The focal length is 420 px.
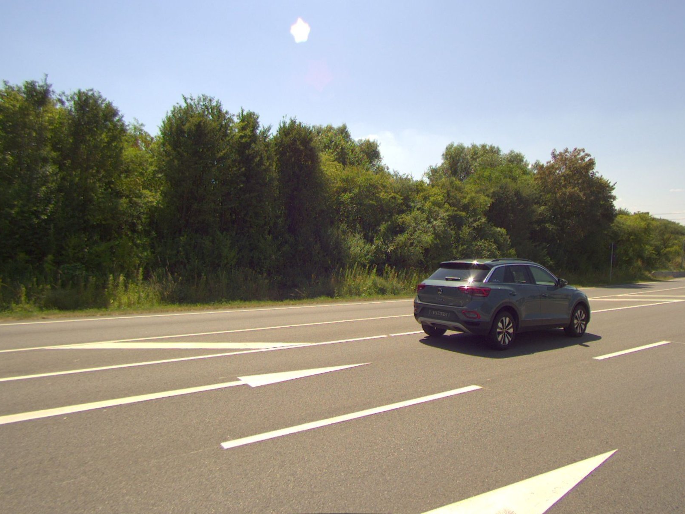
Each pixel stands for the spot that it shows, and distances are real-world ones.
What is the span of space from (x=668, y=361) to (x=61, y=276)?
15.7 m

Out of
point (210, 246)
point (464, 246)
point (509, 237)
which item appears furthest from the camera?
point (509, 237)

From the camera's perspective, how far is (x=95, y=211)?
1488cm

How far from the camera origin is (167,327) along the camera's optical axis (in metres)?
8.93

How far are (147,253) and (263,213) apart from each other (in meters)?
6.09

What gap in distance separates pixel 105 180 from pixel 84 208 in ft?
10.0

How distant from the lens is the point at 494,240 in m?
29.8

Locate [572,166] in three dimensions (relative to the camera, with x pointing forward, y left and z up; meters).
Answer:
(32.87, -17.90, 6.74)

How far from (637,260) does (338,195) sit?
4476cm

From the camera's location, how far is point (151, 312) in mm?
11115

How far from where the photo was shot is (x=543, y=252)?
111 feet

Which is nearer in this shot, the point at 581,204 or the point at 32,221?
the point at 32,221

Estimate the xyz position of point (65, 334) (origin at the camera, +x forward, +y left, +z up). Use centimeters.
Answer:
(789, 518, -139)

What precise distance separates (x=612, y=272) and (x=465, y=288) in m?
42.0

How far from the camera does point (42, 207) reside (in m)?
13.8

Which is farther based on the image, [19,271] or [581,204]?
[581,204]

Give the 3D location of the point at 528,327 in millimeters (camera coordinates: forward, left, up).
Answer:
(7942, -3520, -1282)

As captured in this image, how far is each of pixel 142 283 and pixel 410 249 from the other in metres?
13.2

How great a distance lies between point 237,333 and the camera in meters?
8.40

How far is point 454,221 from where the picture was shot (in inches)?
1134

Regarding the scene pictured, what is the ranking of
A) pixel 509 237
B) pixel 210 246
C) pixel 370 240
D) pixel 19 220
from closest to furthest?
1. pixel 19 220
2. pixel 210 246
3. pixel 370 240
4. pixel 509 237

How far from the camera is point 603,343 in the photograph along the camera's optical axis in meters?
7.76
